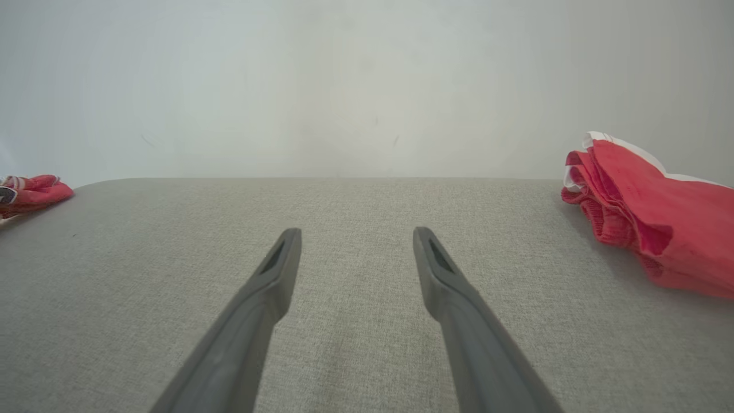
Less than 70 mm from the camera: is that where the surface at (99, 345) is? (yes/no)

no

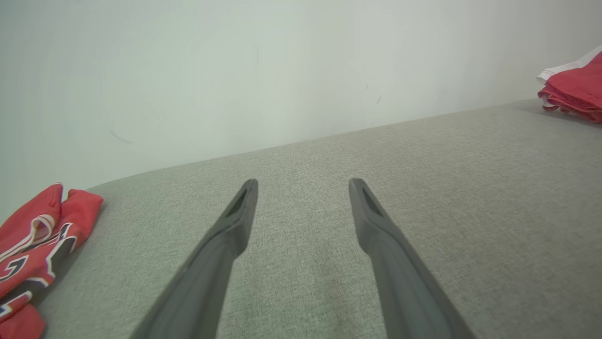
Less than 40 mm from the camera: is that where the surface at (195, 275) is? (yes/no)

no

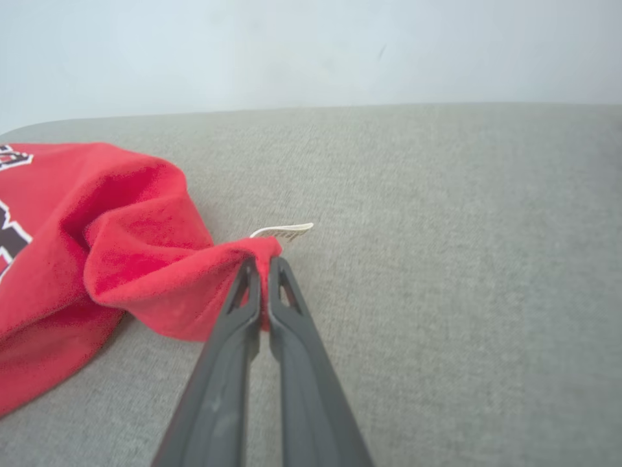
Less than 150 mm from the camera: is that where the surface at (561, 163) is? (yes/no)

no

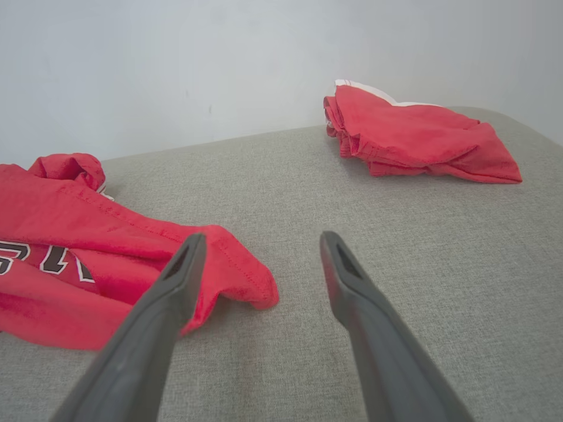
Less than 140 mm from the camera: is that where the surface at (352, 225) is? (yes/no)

no

